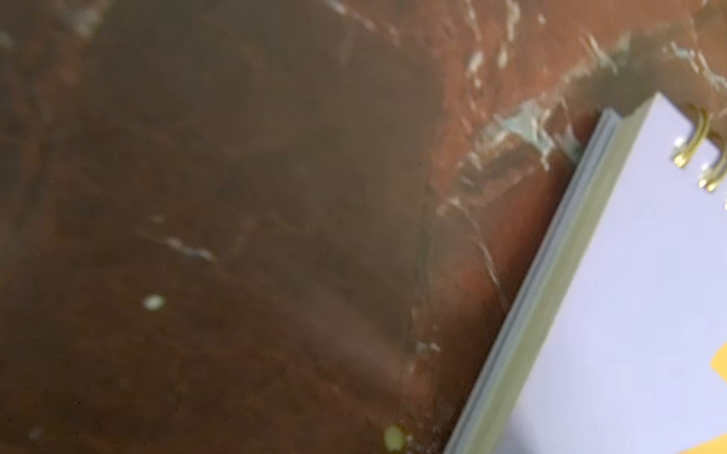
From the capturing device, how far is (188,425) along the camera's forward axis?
0.07m

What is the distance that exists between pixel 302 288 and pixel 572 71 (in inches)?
2.48

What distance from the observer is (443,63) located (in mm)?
82

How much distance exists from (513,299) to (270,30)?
0.06 metres

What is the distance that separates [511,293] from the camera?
99mm

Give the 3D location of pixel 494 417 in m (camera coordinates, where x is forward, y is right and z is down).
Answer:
(0.091, 0.025, 0.033)

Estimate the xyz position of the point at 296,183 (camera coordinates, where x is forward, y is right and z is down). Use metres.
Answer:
(0.075, -0.008, -0.005)

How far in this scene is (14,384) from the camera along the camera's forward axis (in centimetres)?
6.4

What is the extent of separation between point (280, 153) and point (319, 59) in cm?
1.3

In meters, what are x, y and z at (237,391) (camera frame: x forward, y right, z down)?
(0.076, -0.017, 0.022)

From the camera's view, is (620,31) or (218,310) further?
(620,31)

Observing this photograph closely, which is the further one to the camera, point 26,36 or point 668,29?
point 668,29

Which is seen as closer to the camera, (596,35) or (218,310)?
(218,310)

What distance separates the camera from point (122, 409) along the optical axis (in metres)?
0.07

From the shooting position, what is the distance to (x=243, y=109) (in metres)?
0.07

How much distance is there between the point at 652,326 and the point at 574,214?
26 mm

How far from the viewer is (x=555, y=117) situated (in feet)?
0.31

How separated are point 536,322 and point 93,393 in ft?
0.23

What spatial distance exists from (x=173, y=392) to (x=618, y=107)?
0.314 ft

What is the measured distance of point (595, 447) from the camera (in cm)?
8.9

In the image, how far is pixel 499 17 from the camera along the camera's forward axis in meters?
0.09
